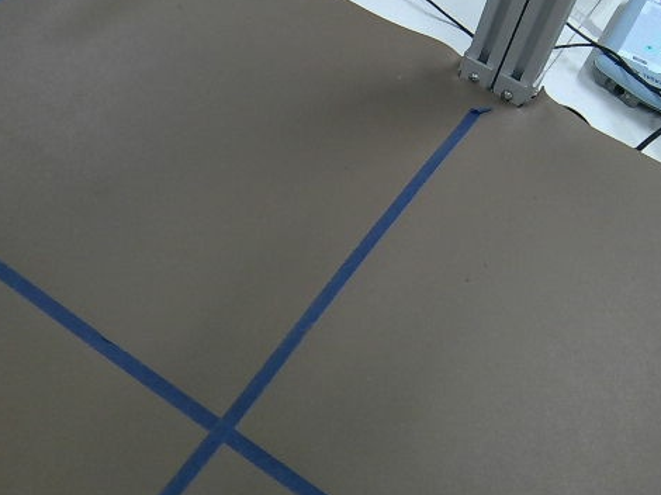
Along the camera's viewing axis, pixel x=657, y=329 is 453 mm out.
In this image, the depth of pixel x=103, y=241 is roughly 446 mm.
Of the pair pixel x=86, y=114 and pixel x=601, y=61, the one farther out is pixel x=601, y=61.
